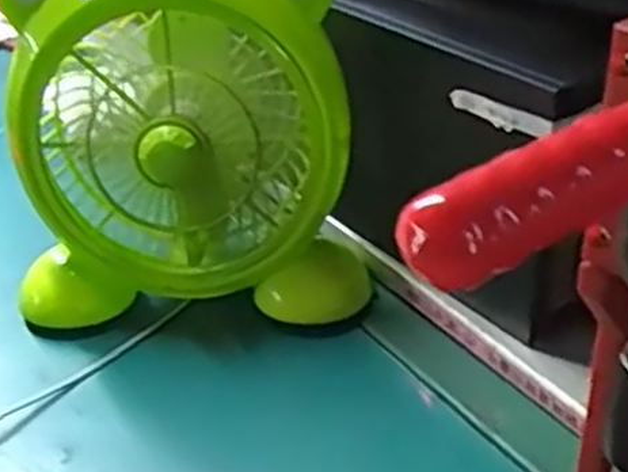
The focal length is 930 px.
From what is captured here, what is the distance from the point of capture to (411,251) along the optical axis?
5.98 inches

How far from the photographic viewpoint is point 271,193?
2.540ft

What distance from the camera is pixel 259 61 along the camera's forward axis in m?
0.74

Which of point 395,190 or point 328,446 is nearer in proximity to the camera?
point 328,446

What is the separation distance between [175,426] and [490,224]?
47.0 centimetres

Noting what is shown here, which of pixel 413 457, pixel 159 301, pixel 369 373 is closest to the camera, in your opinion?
pixel 413 457

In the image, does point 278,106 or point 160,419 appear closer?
point 160,419

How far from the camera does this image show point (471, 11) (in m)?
0.65

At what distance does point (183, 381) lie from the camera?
2.085 feet

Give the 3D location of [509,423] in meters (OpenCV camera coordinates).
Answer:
(0.122, 0.117, 0.589)

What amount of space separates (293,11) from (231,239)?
204 mm

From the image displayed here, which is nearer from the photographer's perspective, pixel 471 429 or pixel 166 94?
pixel 471 429

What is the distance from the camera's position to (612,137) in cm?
17.2

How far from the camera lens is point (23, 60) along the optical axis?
64.8cm

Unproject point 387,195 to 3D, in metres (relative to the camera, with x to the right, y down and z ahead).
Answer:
(0.056, -0.031, 0.716)

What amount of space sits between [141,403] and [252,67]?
0.28 meters

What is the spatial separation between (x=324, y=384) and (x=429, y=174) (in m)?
0.19

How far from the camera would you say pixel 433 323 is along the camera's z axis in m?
0.66

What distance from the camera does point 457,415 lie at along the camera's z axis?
0.60 meters

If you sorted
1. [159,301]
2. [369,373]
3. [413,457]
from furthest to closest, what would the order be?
[159,301] → [369,373] → [413,457]

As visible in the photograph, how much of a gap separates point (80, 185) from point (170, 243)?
0.276ft

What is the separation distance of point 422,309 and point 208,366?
163 mm

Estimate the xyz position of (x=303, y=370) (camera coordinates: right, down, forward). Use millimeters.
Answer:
(-8, 92, 639)
